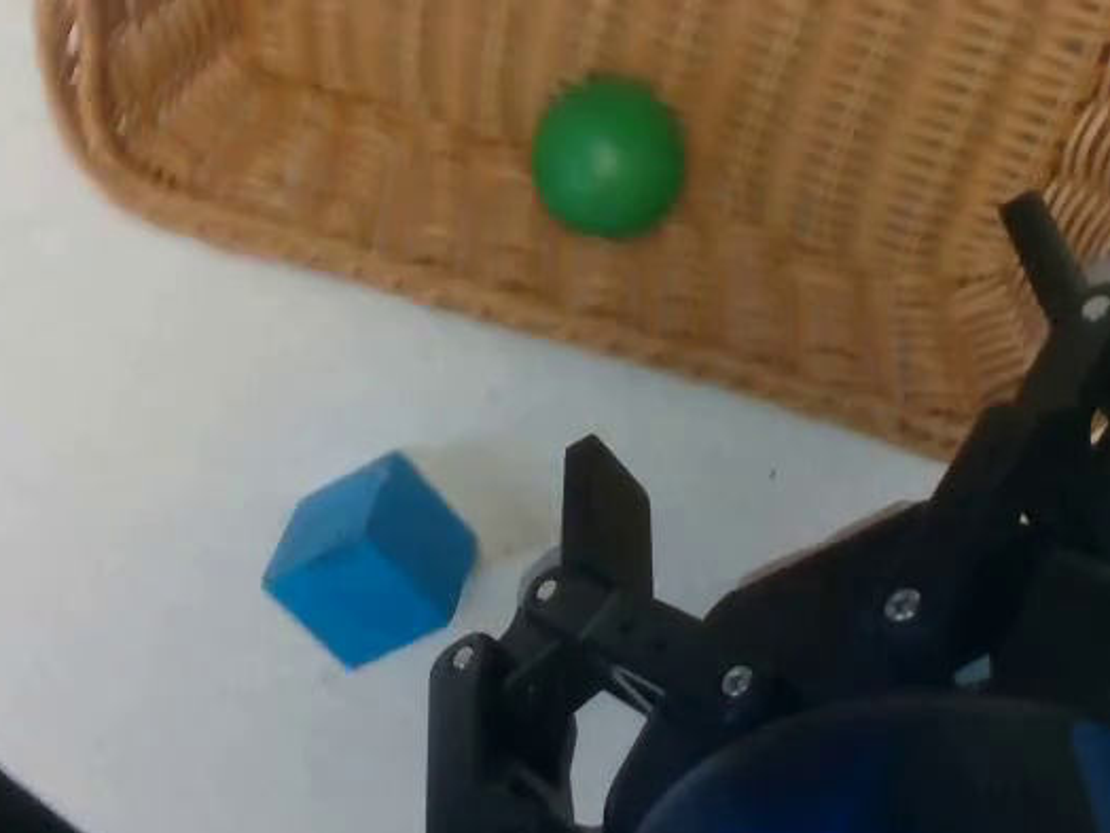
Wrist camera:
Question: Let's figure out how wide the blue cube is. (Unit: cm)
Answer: 6.7 cm.

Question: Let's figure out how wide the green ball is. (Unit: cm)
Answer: 4.1 cm.

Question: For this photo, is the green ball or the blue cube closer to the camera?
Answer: The green ball.

